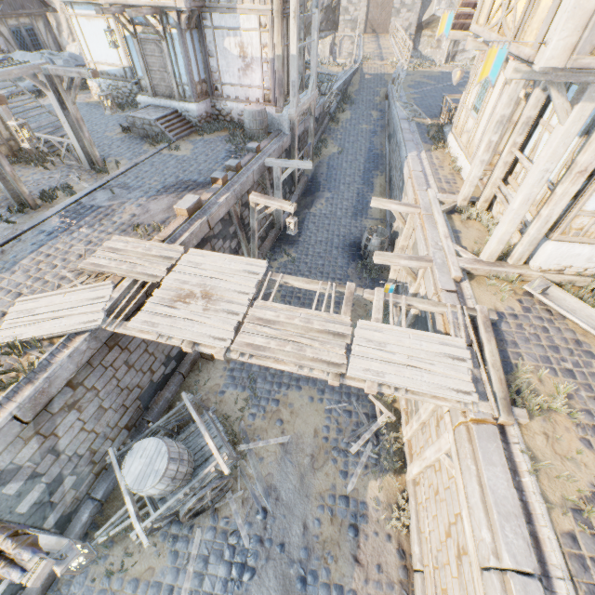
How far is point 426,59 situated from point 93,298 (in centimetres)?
4594

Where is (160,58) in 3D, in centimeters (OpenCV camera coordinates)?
(-560, -978, 1215)

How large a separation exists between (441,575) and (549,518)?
231cm

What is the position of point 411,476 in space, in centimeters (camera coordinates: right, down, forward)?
(255, 401, 667)

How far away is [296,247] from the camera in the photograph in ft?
42.8

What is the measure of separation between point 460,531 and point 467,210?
317 inches

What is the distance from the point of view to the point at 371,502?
6750mm

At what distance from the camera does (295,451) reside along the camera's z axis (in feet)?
24.5

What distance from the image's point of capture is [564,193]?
18.6 ft

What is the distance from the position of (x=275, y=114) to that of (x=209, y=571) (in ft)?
49.4

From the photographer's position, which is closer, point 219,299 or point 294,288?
point 219,299

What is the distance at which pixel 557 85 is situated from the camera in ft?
15.2

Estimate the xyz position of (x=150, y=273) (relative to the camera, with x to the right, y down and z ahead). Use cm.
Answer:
(-330, -53, 666)

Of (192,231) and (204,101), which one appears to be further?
(204,101)

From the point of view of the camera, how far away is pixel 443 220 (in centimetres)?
823

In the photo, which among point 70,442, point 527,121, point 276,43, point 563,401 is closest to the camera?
point 563,401

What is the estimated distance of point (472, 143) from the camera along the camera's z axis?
10.5 meters

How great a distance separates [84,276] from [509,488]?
8.89 m

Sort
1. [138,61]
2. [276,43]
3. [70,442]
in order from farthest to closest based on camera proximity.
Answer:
[138,61], [276,43], [70,442]

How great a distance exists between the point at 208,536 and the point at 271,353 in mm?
4454

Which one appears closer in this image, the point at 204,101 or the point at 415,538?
the point at 415,538

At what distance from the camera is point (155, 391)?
7.89 metres

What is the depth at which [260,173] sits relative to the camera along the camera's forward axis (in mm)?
11234
